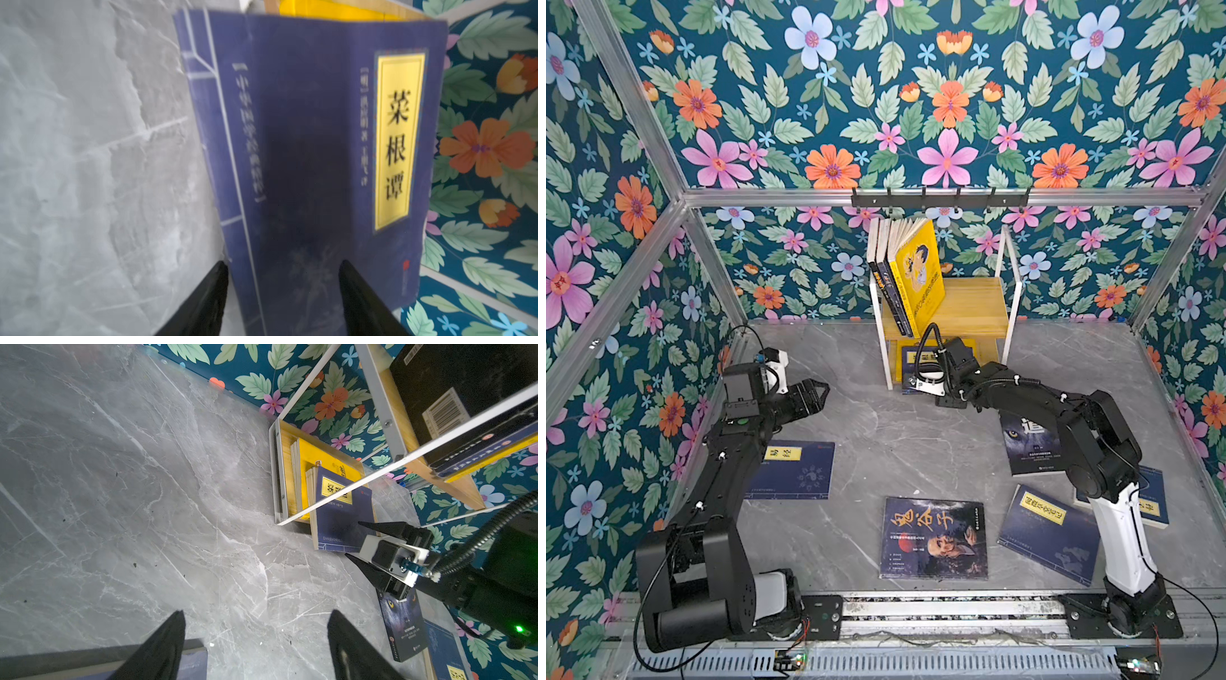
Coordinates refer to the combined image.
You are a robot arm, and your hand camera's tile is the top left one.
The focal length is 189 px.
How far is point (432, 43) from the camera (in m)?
0.107
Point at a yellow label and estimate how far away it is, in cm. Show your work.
Pixel: (397, 140)
Edges: (397, 219), (401, 54)
Apparent size = sqrt((401 - 397)^2 + (219 - 54)^2) = 165 px
Real size ≈ 9.4 cm
Depth = focal length * real size / apparent size = 189 * 9.4 / 165 = 10.8 cm
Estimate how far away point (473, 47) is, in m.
0.231
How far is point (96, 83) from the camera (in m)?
0.087
